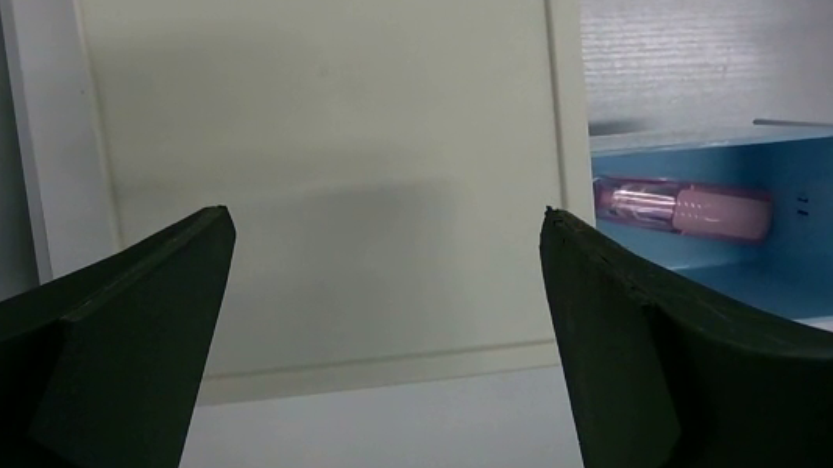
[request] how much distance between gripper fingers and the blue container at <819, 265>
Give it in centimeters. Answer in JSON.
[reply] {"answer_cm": 21.3}
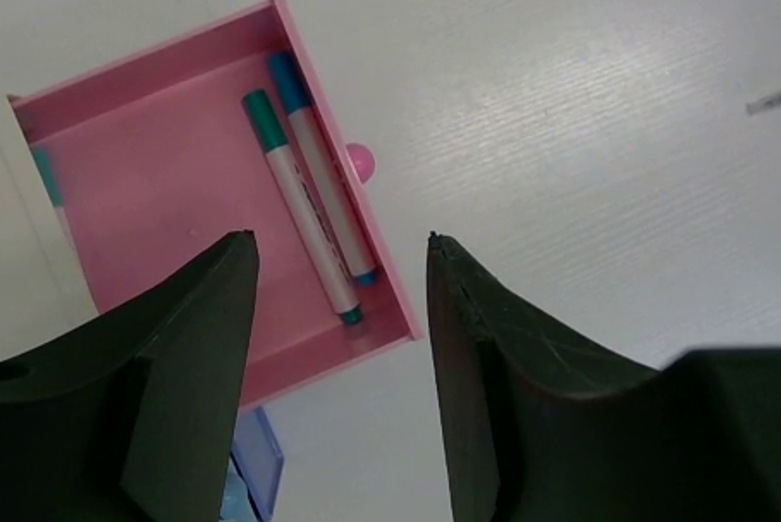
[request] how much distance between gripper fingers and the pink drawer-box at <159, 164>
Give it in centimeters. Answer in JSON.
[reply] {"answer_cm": 20.8}
